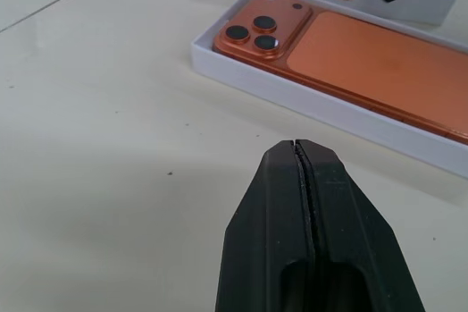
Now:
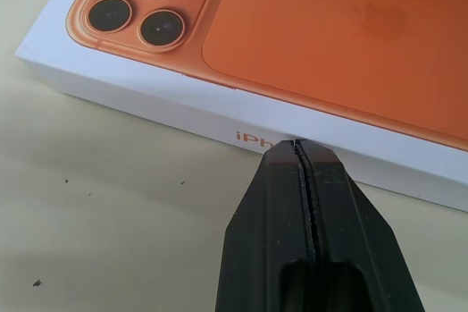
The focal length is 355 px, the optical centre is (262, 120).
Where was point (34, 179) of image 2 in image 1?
[170, 117]
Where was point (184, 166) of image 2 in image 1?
[262, 122]
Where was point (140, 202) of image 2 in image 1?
[234, 138]
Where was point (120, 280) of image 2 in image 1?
[220, 176]
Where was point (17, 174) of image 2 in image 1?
[160, 113]
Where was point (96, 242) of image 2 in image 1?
[207, 155]
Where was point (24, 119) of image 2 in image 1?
[165, 84]
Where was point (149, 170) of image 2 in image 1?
[241, 121]
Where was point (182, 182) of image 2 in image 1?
[261, 130]
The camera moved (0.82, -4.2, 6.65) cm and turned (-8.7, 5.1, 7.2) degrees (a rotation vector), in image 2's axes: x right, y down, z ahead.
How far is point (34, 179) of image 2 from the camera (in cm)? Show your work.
Same point in image 1: (170, 117)
Lens distortion: small
Corrected for the turn = (170, 117) rotated by (8.7, -5.1, -7.2) degrees = (131, 76)
Disparity in y = 76 − 179 = -103 px
Pixels from centre = 76 − 120 = -44 px
Depth = (focal length × move down − pixels from centre × move ahead) ÷ disparity = (355 × (-4.2) − (-44) × 6.65) ÷ (-103) = (-1491 − (-292.6)) ÷ (-103) = -1198.4 ÷ (-103) = 11.6 cm
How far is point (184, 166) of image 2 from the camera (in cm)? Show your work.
Same point in image 1: (262, 122)
Lens distortion: small
Corrected for the turn = (262, 122) rotated by (8.7, -5.1, -7.2) degrees = (227, 70)
Disparity in y = 70 − 166 = -96 px
Pixels from centre = 70 − 120 = -50 px
Depth = (focal length × move down − pixels from centre × move ahead) ÷ disparity = (355 × (-4.2) − (-50) × 6.65) ÷ (-96) = (-1491 − (-332.5)) ÷ (-96) = -1158.5 ÷ (-96) = 12.1 cm
